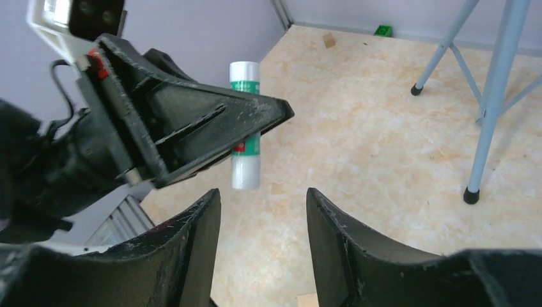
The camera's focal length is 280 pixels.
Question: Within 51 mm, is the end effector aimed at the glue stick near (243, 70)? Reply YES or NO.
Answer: YES

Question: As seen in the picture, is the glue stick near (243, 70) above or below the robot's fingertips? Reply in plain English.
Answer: In the picture, the glue stick near (243, 70) is above the robot's fingertips.

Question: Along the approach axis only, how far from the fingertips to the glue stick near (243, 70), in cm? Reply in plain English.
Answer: Along the tool axis, the glue stick near (243, 70) sits beyond the tool tip by 7.0 cm.

